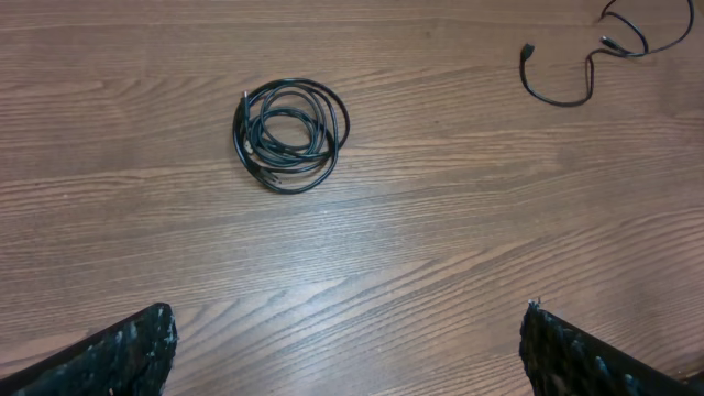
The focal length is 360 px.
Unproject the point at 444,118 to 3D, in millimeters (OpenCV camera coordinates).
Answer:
(131, -115, 512)

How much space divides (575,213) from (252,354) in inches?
18.03

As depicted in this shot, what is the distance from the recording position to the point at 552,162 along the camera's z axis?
52.5cm

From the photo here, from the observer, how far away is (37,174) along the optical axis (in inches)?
14.58

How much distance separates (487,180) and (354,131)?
19.4cm

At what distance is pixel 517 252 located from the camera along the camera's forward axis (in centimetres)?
45.7

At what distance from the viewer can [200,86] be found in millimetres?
449

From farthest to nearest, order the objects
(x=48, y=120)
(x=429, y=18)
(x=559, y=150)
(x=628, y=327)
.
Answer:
(x=429, y=18), (x=559, y=150), (x=628, y=327), (x=48, y=120)

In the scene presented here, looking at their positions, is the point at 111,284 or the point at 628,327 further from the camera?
the point at 628,327

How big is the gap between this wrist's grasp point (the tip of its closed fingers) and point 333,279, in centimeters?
30.6

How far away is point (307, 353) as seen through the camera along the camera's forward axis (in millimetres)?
362

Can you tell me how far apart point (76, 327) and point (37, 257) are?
0.080 m

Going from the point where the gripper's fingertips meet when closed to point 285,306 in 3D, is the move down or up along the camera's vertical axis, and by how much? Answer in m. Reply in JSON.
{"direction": "down", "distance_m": 0.080}

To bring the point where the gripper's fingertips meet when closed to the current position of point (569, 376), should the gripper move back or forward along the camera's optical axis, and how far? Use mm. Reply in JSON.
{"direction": "back", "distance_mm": 19}

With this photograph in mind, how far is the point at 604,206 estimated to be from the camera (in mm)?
515

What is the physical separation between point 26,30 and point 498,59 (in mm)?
651

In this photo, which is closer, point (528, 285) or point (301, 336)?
point (301, 336)

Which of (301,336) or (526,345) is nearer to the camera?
(526,345)

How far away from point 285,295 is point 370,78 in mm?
319

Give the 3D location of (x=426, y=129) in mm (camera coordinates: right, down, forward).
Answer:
(102, -96, 499)

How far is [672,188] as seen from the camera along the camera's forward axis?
1.829 ft

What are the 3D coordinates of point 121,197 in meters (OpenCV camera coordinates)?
(-0.248, -0.001, 0.380)

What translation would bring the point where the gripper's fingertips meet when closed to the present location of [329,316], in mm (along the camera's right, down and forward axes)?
(-24, 92, 285)

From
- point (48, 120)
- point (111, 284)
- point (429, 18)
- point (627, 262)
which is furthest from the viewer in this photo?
point (429, 18)

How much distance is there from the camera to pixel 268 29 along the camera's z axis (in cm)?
50.6

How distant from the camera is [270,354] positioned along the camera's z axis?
0.355m

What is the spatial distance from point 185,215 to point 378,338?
248mm
